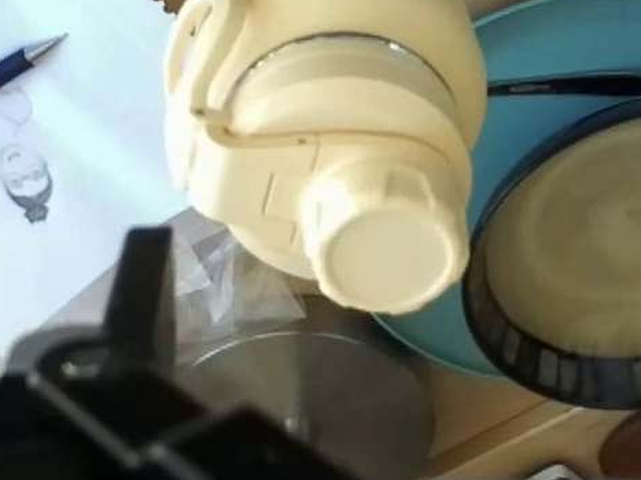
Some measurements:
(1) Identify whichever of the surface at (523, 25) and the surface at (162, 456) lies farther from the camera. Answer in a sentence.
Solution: In terms of distance to the camera, between the surface at (523, 25) and the surface at (162, 456) the larger belongs to the surface at (523, 25).
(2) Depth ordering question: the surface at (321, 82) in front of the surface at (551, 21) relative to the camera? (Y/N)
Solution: Y
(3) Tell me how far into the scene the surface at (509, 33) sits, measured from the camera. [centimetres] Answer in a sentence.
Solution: The camera sees the surface at (509, 33) at a depth of 49.9 centimetres.
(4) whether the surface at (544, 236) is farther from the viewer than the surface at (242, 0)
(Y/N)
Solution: Y
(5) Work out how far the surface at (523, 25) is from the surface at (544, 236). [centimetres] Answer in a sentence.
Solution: Measured in 3D, the distance from the surface at (523, 25) to the surface at (544, 236) is 12.4 centimetres.
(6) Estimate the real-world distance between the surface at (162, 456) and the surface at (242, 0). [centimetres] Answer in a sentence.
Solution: The surface at (242, 0) lies at a distance from the surface at (162, 456) of about 20.6 centimetres.
